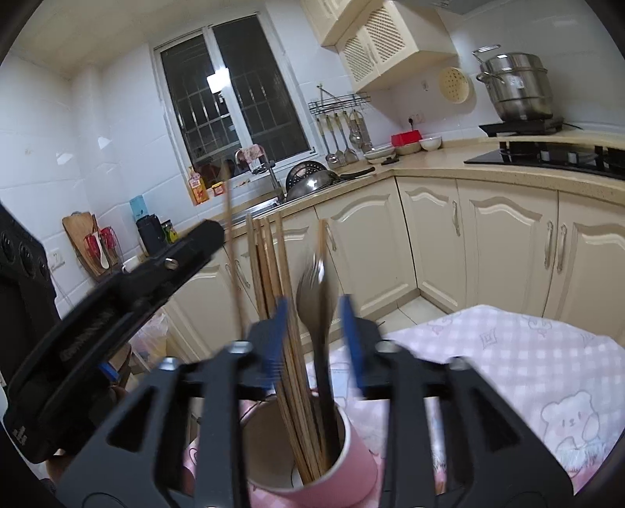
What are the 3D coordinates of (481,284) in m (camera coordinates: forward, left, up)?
(0.779, -0.660, -0.174)

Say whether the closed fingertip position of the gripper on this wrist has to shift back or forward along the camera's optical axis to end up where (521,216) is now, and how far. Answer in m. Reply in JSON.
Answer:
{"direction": "forward", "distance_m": 0.378}

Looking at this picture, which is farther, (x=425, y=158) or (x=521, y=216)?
(x=425, y=158)

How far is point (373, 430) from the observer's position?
0.585 ft

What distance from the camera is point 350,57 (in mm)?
1304

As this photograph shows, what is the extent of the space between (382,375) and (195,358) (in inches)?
53.22

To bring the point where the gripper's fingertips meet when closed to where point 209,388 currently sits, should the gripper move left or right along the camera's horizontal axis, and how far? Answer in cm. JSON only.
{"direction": "left", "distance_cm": 3.1}

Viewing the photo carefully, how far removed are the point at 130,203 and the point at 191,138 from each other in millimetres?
604

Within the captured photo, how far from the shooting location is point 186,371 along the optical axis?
0.065 metres

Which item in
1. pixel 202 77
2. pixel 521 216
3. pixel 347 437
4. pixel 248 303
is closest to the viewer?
pixel 347 437

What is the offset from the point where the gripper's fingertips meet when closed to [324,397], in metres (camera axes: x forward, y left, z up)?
(-0.007, -0.005, -0.057)

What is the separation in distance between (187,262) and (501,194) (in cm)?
78.5

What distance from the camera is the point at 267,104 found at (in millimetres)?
1476

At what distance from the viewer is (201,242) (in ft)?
0.376

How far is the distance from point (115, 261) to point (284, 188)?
1146mm

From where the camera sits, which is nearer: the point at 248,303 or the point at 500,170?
the point at 500,170

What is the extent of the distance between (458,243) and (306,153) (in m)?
1.172

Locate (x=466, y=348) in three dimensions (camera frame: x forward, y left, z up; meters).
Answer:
(0.222, -0.178, -0.126)

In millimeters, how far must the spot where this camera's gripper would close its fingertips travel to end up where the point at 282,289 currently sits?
27

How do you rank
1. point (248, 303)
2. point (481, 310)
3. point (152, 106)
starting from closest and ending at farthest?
point (481, 310), point (248, 303), point (152, 106)

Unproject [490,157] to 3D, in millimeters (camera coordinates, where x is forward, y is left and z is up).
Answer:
(676, -645, 305)

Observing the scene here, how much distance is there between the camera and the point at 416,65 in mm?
1005

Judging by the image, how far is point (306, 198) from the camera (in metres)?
1.076

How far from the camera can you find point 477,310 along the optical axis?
26.3 centimetres

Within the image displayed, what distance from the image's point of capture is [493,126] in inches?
23.29

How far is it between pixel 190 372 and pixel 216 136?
169.8cm

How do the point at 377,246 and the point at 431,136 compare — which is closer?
the point at 377,246
